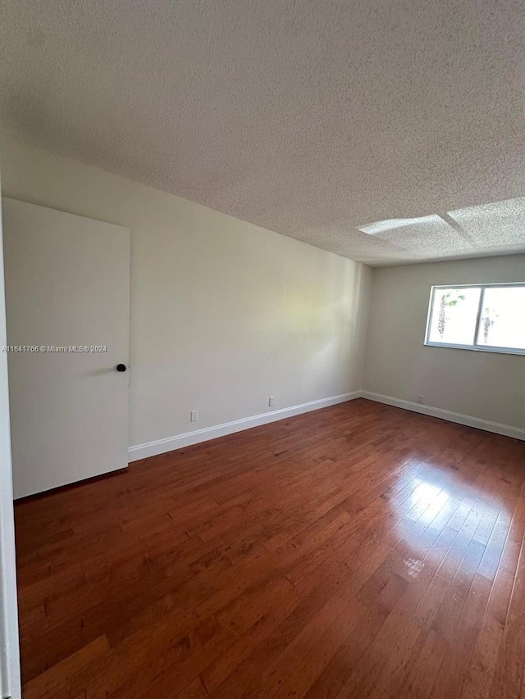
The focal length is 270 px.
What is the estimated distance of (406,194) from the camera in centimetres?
227

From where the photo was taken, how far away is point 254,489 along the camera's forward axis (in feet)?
7.42

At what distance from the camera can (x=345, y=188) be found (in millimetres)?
2227

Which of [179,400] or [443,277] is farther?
[443,277]

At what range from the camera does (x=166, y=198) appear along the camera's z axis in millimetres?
2510

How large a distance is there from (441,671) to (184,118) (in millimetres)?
2954

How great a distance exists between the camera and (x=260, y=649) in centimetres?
116

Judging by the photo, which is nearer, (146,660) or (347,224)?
(146,660)

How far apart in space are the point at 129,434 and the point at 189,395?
672 millimetres

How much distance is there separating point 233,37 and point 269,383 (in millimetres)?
3125

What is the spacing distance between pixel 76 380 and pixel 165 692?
1874mm

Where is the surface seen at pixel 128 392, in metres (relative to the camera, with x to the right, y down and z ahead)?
(-1.20, 0.38, 2.41)

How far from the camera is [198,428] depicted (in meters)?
3.00

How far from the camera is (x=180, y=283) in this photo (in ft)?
8.80

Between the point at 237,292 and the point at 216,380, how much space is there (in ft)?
3.46

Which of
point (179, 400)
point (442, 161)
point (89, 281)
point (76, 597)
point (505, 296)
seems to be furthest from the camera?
point (505, 296)

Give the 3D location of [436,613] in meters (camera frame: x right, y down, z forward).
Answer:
(0.88, 1.34, 1.37)

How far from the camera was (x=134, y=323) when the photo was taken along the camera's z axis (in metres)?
2.45

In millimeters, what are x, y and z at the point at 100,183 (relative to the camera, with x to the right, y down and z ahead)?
(-1305, -1335, 2176)

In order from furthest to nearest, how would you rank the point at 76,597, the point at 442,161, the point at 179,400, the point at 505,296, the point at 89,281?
the point at 505,296 > the point at 179,400 > the point at 89,281 > the point at 442,161 > the point at 76,597

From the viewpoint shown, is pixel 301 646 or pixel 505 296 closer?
pixel 301 646

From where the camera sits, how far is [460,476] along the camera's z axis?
8.73ft

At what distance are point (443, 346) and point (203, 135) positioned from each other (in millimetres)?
4398
